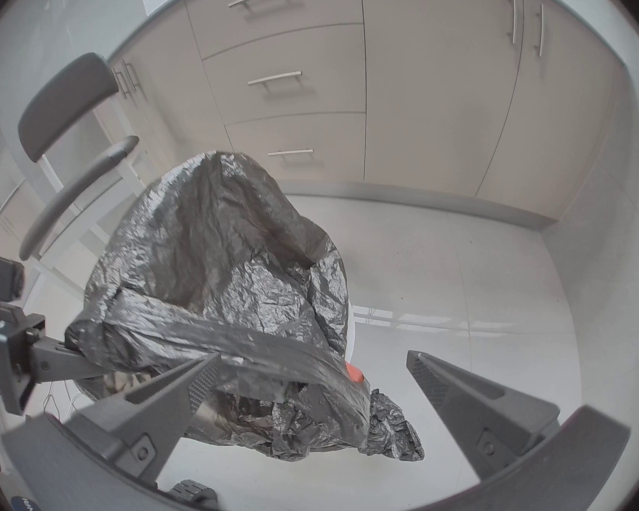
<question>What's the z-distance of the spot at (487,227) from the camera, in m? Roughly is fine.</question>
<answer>0.60</answer>
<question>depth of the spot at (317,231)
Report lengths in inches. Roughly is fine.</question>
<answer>10</answer>
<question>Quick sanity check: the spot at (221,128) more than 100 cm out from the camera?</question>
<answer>No</answer>
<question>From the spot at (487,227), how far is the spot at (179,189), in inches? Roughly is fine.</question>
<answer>35</answer>
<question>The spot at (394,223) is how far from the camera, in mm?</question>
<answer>648</answer>
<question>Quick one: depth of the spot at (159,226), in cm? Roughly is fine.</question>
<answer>15</answer>
